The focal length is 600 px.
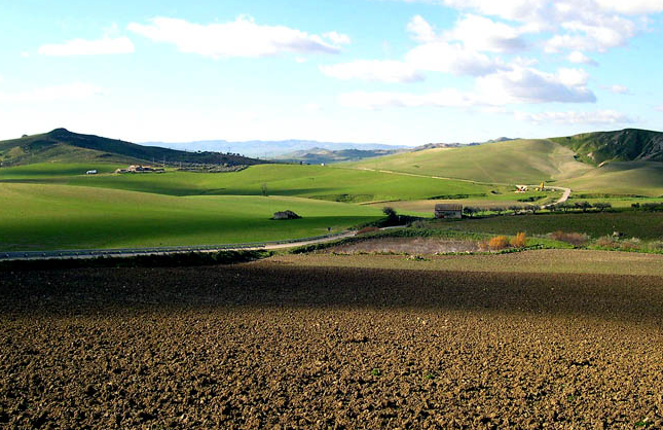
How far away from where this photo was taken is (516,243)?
183ft

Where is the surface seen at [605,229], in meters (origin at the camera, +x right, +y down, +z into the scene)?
(31.18, 1.70, 67.22)

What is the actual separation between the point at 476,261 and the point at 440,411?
3259 cm

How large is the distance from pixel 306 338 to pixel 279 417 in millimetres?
6414

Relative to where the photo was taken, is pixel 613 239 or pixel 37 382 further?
pixel 613 239

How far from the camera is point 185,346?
58.2ft

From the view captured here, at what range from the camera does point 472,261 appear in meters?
44.5

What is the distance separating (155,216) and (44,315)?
53371 mm

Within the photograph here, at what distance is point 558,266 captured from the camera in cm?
4025

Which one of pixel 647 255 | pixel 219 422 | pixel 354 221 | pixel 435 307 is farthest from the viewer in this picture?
pixel 354 221

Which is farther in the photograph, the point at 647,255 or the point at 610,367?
the point at 647,255

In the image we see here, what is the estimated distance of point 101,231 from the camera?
60.0 metres

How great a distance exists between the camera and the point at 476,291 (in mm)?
29744

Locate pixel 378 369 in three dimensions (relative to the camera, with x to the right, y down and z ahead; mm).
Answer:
(1259, 4112, 15883)

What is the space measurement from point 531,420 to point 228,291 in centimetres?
1796

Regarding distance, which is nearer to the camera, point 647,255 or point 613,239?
point 647,255

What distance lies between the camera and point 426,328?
20981mm

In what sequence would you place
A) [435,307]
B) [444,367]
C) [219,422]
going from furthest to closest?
[435,307] > [444,367] > [219,422]

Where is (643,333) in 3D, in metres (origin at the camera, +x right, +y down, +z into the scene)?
(11.00, 4.18, 20.86)

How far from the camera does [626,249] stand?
167 feet

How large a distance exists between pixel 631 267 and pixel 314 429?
1353 inches

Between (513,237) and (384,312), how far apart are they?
130 ft

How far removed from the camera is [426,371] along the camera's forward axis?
51.7ft
